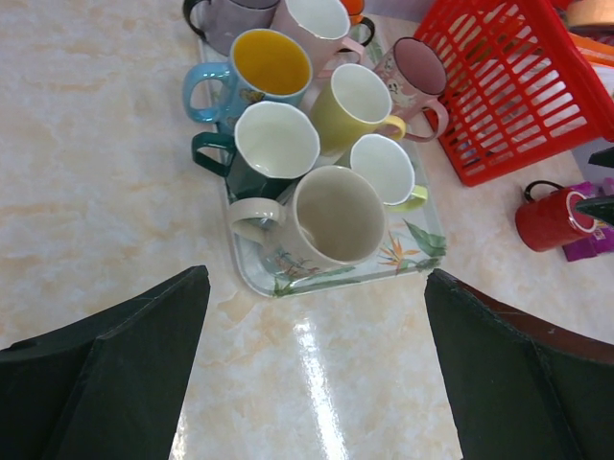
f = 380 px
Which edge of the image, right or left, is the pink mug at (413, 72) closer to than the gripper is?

Right.

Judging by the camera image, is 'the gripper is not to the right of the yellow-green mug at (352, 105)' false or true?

True.

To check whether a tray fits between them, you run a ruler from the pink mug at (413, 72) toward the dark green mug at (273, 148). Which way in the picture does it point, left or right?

Left.

